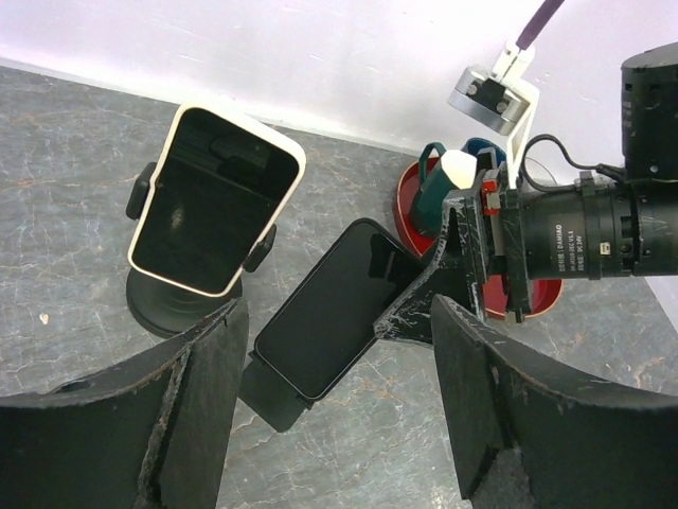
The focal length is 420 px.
Is it the case that the cream-cased phone at pixel (x=212, y=203) lies farther from the camera than point (x=314, y=462)? True or false? Answer: false
How far is point (x=442, y=66) from where the picture was taken (centimetres)? Answer: 62.9 cm
So how far away from us is point (x=20, y=90) in this picture (centimetres)? Answer: 48.5 cm
the depth at point (x=602, y=180) (centimetres)? Answer: 23.0 cm
I'd like the distance from the camera to point (x=554, y=291). In centimetres, please. Answer: 63.3 cm
Is the separation between point (x=592, y=313) and the camera under 90 cm? True or false? Answer: true
Judging from the image, how far is point (x=314, y=462) from the cream-cased phone at pixel (x=212, y=203) (centimetres)? Answer: 26.6 cm
